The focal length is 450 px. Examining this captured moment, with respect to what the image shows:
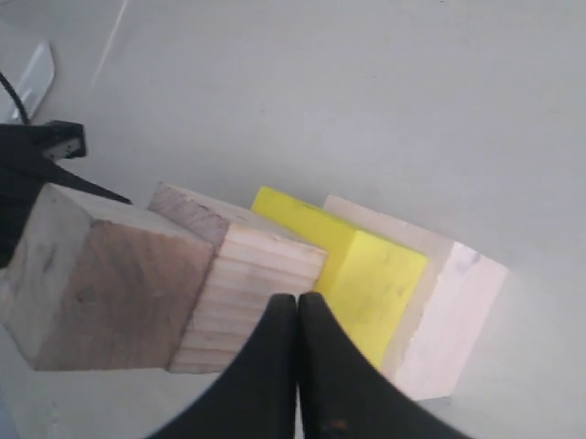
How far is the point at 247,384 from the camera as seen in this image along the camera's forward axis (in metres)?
0.076

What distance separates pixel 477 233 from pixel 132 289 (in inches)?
8.91

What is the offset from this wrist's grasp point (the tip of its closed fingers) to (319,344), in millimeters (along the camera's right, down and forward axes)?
(4, -5, -31)

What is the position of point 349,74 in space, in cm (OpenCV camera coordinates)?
(4.9, -10.8, 38.7)

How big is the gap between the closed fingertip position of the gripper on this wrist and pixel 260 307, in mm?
34

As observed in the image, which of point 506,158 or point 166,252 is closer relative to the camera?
point 166,252

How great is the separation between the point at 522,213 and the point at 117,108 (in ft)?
1.892

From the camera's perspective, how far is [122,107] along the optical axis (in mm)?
660

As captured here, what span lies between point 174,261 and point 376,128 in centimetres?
25.7

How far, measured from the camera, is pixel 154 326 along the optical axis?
129mm

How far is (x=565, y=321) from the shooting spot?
0.243m

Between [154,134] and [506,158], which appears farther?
[154,134]

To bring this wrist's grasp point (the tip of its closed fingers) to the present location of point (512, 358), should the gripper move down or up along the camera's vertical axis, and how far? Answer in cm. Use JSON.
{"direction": "down", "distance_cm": 5.4}

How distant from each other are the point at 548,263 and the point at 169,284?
219mm

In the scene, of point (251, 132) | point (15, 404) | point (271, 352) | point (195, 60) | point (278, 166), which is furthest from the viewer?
point (15, 404)

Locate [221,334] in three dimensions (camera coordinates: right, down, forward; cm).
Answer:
(-2.2, 4.2, 14.3)

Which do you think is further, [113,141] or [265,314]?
[113,141]

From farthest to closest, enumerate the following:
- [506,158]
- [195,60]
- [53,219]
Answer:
1. [195,60]
2. [506,158]
3. [53,219]

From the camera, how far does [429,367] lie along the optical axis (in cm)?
23.2

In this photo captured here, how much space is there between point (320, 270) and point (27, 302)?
9.4 cm

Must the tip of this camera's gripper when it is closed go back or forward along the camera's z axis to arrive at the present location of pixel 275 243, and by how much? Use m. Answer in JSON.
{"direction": "forward", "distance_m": 0.028}

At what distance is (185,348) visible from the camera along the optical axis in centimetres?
13.6

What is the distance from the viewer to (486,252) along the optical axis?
0.277 meters

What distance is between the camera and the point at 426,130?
1.065 ft

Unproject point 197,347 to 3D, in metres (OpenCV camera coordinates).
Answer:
(-0.029, 0.045, 0.139)

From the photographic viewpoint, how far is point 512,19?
1.023ft

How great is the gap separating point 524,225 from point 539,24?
0.136 metres
